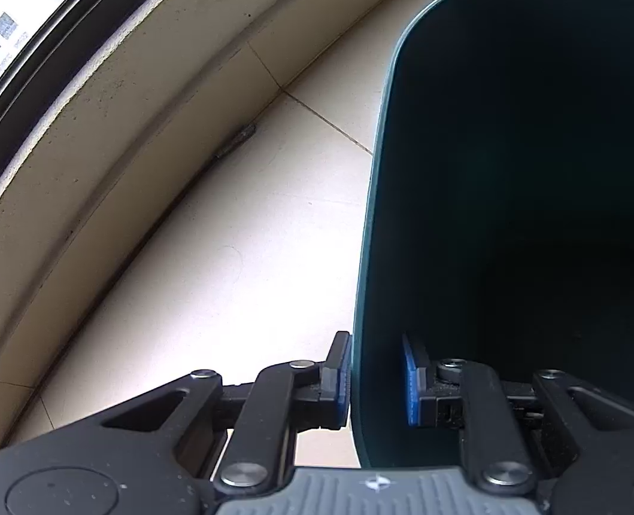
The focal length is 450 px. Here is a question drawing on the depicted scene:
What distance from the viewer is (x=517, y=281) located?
0.989ft

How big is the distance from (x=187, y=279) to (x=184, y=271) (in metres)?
0.012

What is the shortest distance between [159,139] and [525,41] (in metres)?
0.433

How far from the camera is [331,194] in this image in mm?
474

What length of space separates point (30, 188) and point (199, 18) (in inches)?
10.50

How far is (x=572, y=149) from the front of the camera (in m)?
0.217

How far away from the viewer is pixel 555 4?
14.1 centimetres

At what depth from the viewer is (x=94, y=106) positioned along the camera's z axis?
0.425 metres

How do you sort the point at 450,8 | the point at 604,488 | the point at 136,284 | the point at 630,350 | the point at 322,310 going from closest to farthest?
1. the point at 604,488
2. the point at 450,8
3. the point at 630,350
4. the point at 322,310
5. the point at 136,284

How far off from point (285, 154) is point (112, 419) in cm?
46.6

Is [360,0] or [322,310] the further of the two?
[360,0]

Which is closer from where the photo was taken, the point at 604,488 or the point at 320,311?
the point at 604,488

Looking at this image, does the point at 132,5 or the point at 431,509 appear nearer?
the point at 431,509

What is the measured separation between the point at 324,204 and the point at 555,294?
0.260m

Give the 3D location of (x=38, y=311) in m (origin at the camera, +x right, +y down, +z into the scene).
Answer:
(-0.364, 0.070, 0.493)

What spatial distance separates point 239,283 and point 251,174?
139 mm

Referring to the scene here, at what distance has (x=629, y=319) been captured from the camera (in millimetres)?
262

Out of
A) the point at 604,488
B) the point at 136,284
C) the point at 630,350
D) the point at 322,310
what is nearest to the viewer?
the point at 604,488

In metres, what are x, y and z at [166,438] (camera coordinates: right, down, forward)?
(-0.028, 0.033, 0.074)

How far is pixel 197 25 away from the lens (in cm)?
44.8

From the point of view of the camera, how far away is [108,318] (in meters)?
0.525

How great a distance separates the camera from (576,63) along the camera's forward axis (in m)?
0.166

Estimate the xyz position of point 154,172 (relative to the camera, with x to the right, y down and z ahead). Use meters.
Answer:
(-0.201, -0.101, 0.514)
